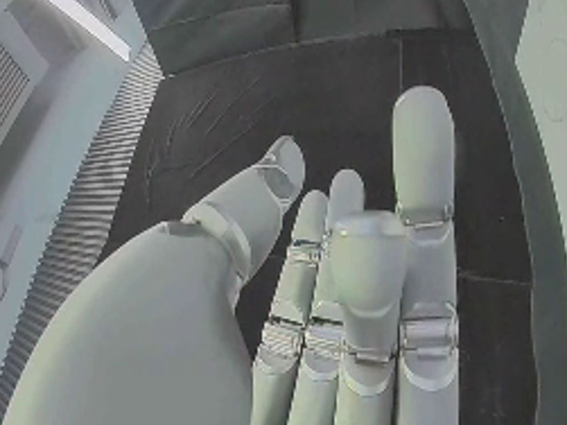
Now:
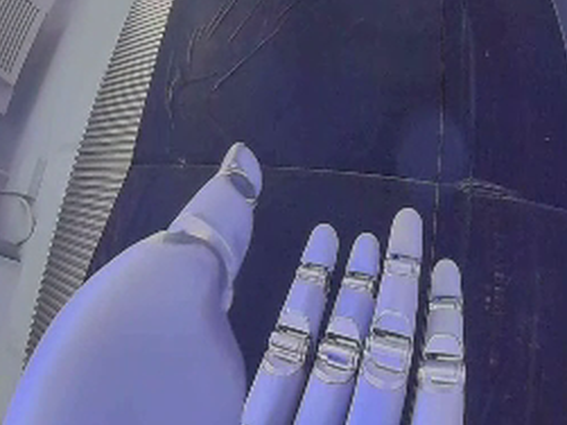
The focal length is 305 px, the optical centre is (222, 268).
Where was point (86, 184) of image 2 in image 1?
[60, 257]
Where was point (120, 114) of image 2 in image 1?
[99, 192]
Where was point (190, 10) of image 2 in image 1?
[171, 101]
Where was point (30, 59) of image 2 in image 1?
[16, 127]
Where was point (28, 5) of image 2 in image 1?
[19, 74]
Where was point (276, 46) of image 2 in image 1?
[250, 141]
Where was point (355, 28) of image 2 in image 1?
[323, 125]
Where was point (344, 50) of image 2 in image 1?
[312, 146]
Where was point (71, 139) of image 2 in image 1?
[48, 211]
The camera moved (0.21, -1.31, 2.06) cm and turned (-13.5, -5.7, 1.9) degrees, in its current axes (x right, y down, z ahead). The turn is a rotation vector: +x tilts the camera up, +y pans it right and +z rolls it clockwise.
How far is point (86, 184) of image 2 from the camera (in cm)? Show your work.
Match in image 1: (60, 257)
Lens distortion: too large to triangulate
Estimated depth ≈ 115.2 cm
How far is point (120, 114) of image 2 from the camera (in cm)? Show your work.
Match in image 1: (99, 192)
Lens distortion: too large to triangulate
Estimated depth ≈ 112.1 cm
